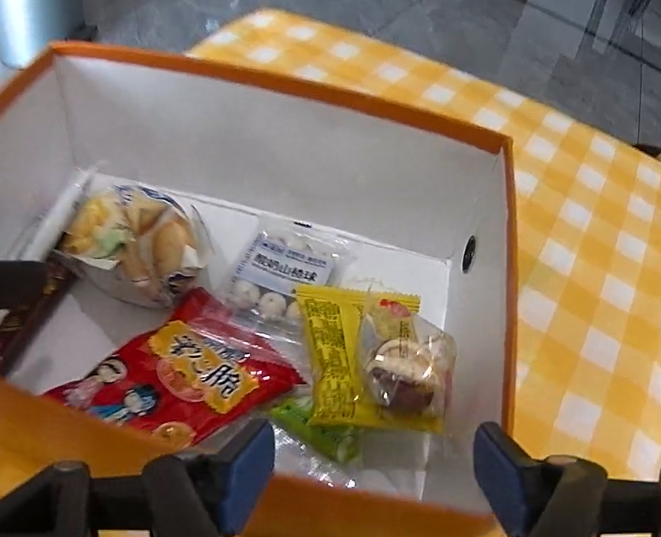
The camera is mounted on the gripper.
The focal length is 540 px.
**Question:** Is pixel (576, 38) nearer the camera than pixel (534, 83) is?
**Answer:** No

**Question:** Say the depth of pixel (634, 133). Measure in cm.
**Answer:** About 135.8 cm

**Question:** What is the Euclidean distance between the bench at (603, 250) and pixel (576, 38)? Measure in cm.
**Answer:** About 169.7 cm

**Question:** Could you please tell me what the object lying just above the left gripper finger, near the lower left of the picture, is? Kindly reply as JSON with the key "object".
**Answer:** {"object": "red snack packet"}

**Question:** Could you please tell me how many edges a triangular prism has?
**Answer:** Nine edges

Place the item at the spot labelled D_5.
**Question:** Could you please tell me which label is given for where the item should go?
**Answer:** The item should go to the spot labelled D_5.

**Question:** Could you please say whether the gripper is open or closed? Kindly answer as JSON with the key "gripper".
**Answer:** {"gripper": "open"}

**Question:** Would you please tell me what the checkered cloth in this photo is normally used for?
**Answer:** Covering a table

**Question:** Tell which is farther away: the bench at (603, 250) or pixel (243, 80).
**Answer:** The bench at (603, 250)

